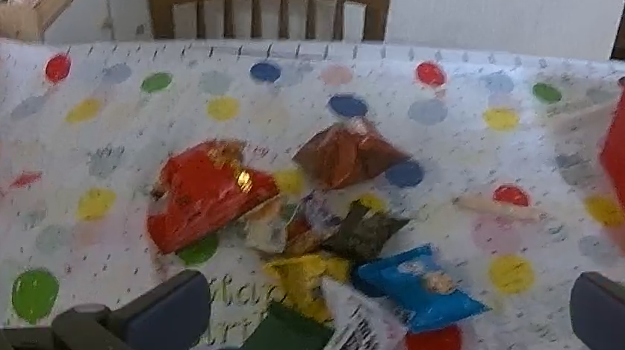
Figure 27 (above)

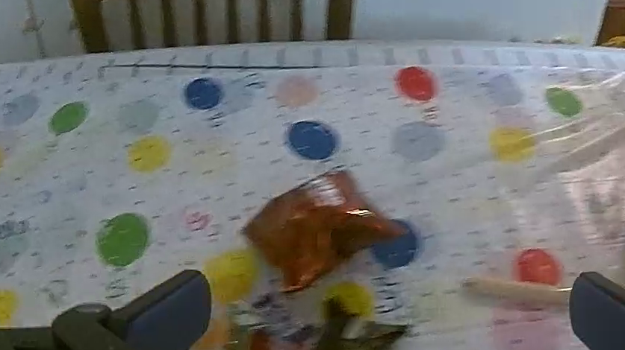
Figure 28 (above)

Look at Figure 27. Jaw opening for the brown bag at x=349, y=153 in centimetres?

about 7.9 centimeters

